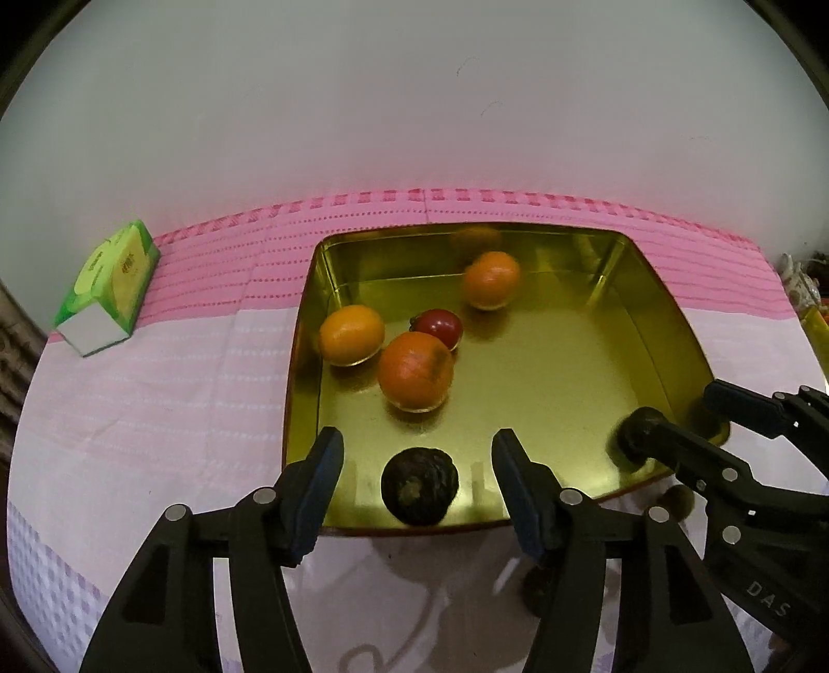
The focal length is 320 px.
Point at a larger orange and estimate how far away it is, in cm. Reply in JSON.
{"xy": [415, 370], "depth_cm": 15.4}
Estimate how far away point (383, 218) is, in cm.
28.3
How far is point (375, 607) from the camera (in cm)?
12.0
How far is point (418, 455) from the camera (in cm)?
14.0
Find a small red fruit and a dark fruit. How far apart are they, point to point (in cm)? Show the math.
Small red fruit: at (439, 326), depth: about 18.5 cm
Dark fruit: at (419, 484), depth: about 13.2 cm
Difference across the image: about 7.4 cm
Depth difference = 18.5 - 13.2 = 5.3 cm
Straight-line distance = sqrt(difference across the image^2 + depth difference^2) = sqrt(7.4^2 + 5.3^2) = 9.1 cm
